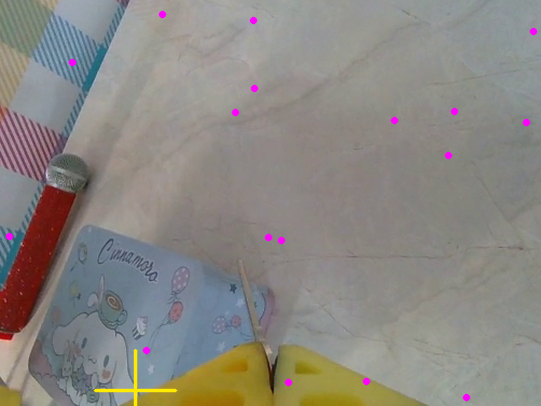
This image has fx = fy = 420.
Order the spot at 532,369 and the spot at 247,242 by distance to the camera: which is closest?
Closer: the spot at 532,369
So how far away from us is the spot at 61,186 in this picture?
Somewhere near 51.7 centimetres.
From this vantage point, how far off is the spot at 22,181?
The spot at 22,181 sits about 67.0 centimetres away.
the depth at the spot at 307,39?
About 38.5 centimetres.
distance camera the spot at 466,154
Close to 25.8 centimetres.
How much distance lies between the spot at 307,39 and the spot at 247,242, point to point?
About 19.3 centimetres, straight-line.
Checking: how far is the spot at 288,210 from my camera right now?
32.8 centimetres, roughly.
